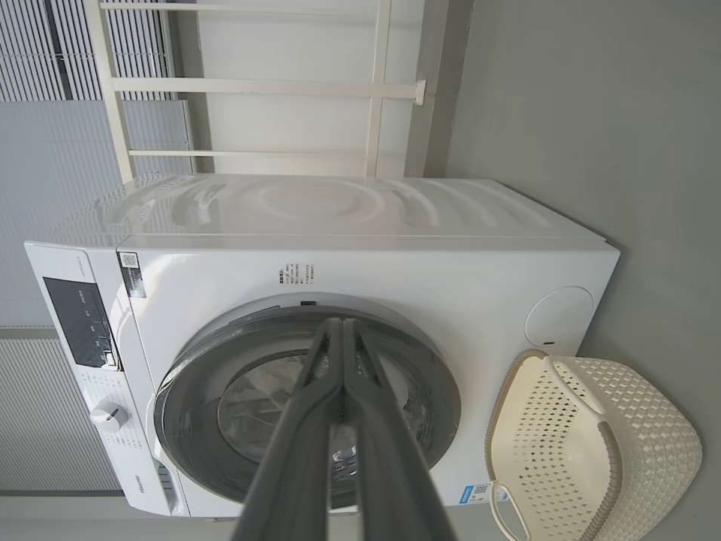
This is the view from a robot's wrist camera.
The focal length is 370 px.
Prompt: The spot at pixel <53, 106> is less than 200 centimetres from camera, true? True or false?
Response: True

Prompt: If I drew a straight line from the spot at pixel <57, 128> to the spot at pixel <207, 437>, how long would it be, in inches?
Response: 43.3 inches

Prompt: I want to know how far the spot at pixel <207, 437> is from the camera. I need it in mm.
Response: 567 millimetres

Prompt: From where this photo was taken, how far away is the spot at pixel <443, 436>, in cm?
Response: 59.7 centimetres

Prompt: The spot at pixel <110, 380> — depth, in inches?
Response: 20.5 inches

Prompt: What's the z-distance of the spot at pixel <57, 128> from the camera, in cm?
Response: 105.0 centimetres

